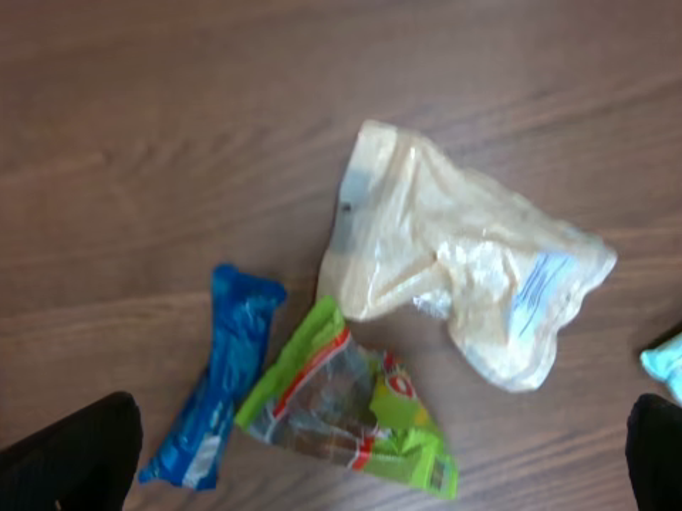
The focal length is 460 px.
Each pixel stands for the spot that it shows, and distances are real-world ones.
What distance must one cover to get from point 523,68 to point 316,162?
18.6 centimetres

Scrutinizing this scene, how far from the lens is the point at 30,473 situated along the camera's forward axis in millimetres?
71

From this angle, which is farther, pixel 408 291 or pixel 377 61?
pixel 377 61

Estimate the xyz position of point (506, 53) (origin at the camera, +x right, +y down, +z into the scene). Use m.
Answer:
(0.135, -0.165, 0.366)

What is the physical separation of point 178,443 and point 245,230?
168 mm

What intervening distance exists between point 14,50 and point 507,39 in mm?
401

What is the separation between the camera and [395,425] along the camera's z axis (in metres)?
0.30

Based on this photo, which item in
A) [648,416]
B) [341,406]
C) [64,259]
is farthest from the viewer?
[64,259]

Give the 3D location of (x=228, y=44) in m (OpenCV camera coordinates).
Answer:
(-0.091, -0.171, 0.381)

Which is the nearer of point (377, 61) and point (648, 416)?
point (648, 416)

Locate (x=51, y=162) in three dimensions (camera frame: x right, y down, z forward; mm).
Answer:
(-234, -76, 392)

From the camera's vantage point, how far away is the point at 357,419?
0.32 meters

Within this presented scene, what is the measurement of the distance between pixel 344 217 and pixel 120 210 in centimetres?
18.5

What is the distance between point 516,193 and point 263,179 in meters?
0.21

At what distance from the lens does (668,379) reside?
13.56 inches

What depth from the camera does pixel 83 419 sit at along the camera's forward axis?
0.277ft

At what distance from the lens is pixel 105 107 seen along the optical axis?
38.9 centimetres

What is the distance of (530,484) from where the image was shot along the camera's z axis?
1.207 ft

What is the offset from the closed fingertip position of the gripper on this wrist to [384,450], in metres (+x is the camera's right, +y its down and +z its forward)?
(0.025, 0.108, 0.238)

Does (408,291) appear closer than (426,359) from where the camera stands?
Yes

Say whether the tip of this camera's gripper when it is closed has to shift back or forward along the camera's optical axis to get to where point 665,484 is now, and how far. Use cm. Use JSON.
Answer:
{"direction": "back", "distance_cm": 2.1}

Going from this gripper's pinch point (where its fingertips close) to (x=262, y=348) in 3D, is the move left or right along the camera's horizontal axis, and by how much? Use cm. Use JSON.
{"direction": "left", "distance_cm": 6.6}

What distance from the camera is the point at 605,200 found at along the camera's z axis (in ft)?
1.19

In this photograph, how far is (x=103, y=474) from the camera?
88 mm

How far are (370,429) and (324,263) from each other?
0.12 m

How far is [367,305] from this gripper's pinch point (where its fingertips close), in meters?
0.23

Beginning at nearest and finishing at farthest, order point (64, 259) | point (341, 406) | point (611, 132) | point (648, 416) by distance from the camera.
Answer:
point (648, 416) → point (341, 406) → point (611, 132) → point (64, 259)
